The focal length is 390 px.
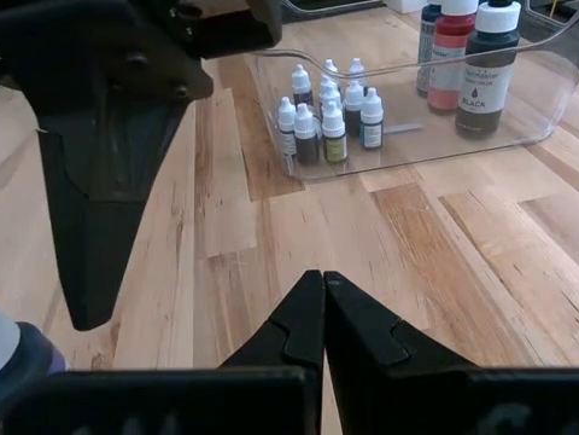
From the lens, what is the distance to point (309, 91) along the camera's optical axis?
27.7cm

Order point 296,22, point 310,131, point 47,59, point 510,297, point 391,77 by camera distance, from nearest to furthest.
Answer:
point 47,59 < point 510,297 < point 391,77 < point 310,131 < point 296,22

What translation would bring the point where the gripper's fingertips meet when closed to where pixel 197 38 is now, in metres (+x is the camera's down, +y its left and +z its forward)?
(-0.076, 0.038, 0.015)

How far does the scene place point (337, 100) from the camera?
273 mm

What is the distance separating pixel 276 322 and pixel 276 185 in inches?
9.79

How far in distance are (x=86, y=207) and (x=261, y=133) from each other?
0.989 feet

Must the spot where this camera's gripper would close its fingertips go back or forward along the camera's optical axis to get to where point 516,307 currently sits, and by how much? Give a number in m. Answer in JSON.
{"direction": "forward", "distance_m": 0.099}

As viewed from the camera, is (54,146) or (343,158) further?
(343,158)

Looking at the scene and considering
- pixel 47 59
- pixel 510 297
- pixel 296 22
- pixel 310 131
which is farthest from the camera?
pixel 296 22

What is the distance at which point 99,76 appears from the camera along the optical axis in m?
0.090

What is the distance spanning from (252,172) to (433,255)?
165mm

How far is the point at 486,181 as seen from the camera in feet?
0.945

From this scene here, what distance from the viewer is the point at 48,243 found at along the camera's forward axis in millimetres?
300

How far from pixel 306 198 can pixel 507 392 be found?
0.874ft

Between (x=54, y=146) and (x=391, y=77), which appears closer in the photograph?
(x=54, y=146)

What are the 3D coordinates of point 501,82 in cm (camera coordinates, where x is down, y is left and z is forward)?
(-9.1, -14.3, 26.8)

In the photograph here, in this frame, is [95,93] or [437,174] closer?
[95,93]

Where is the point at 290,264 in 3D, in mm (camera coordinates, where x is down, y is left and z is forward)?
(30, 0, 253)

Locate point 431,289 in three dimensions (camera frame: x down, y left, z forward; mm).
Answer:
(41, -80, 224)

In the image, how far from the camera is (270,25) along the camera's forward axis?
0.111 metres

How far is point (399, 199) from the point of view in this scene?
285mm

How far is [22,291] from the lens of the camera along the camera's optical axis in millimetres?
264

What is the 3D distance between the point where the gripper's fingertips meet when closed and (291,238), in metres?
0.161

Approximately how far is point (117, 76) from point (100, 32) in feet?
0.066

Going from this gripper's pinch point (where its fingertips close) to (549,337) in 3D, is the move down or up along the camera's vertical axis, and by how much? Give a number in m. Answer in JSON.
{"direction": "down", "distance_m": 0.040}

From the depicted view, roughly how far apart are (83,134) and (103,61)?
1.8 cm

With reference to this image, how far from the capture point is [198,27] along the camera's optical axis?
12.4 cm
